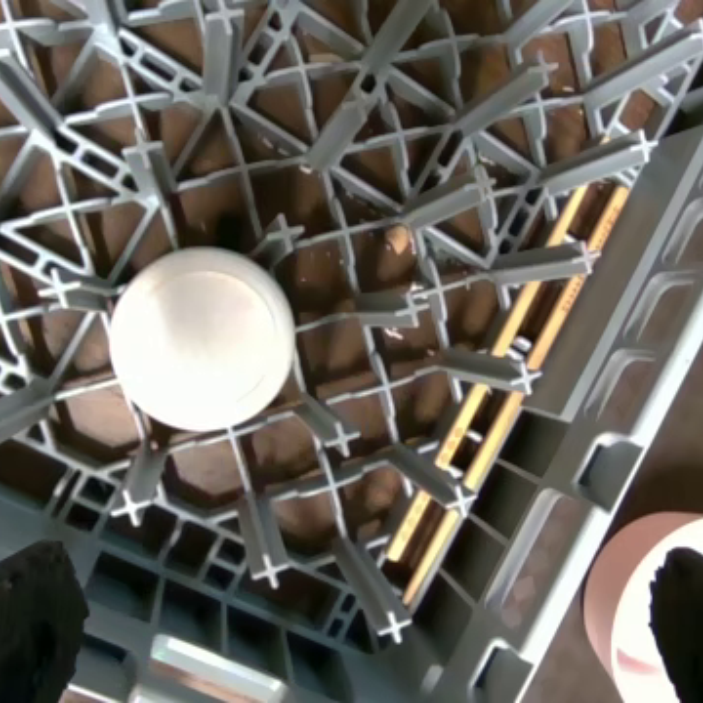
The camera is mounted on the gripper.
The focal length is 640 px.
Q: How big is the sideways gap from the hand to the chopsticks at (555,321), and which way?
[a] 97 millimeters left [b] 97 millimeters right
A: [b] 97 millimeters right
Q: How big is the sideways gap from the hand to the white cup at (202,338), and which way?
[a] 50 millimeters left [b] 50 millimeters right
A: [a] 50 millimeters left
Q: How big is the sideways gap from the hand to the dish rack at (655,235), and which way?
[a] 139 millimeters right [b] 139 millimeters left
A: [a] 139 millimeters right
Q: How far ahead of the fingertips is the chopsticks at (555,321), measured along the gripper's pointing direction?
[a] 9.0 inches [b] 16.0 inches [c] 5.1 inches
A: [a] 9.0 inches
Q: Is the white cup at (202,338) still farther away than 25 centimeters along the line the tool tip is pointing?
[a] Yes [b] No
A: [b] No
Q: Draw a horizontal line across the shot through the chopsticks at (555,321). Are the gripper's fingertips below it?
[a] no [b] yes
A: [b] yes
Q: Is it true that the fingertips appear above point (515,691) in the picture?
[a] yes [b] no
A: [a] yes
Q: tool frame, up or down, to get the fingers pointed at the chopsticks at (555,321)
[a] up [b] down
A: [b] down
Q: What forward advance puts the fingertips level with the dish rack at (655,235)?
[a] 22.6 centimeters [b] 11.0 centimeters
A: [a] 22.6 centimeters
